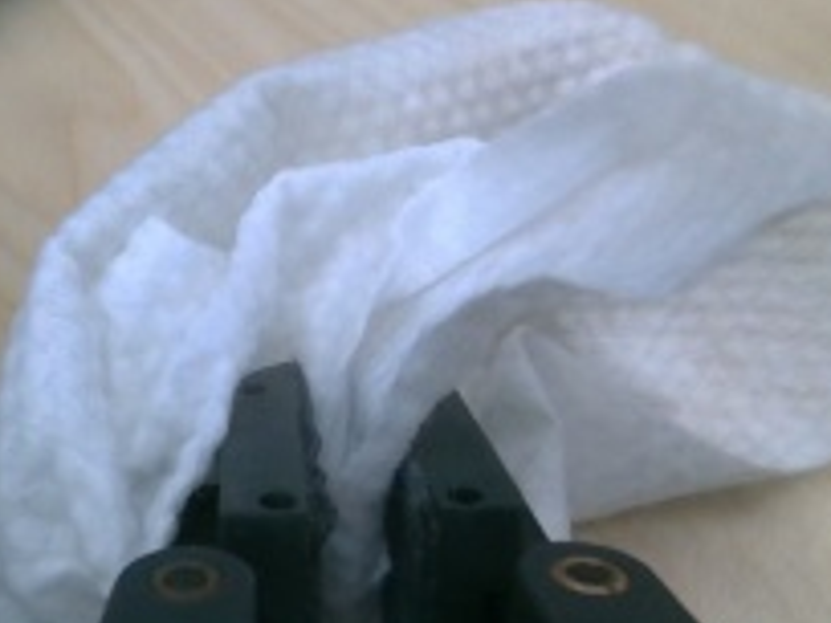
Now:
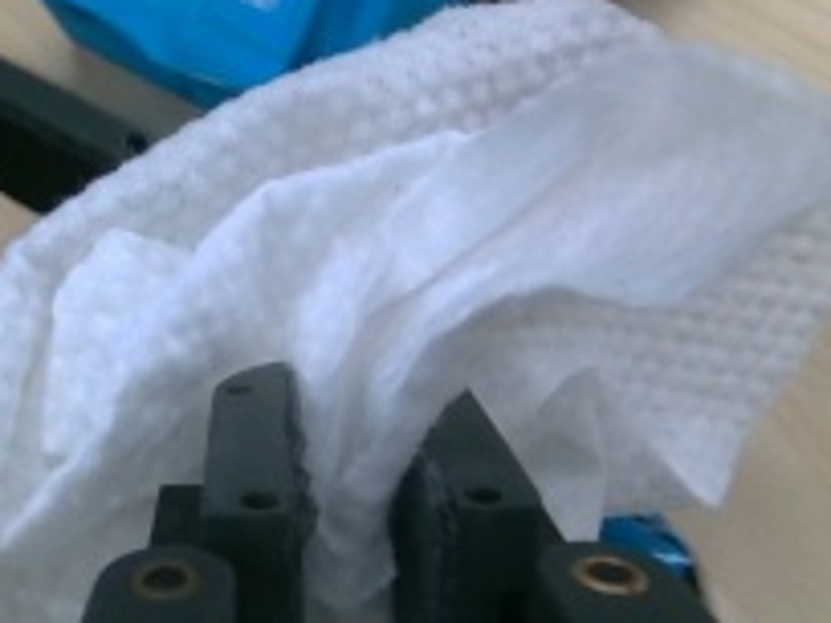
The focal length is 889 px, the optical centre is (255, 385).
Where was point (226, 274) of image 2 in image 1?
moved
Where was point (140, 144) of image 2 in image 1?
moved
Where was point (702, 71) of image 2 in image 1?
moved
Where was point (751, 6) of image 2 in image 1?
out of view
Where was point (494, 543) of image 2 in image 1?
on the gripper
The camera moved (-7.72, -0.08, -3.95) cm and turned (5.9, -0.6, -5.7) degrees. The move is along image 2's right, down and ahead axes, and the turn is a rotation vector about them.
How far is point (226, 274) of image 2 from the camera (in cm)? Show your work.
Same point in image 1: it moved, so can't triangulate
Depth by eye ≈ 9.4 cm
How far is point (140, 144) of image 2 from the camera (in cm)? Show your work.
Same point in image 1: it moved, so can't triangulate
Depth by eye ≈ 13.7 cm
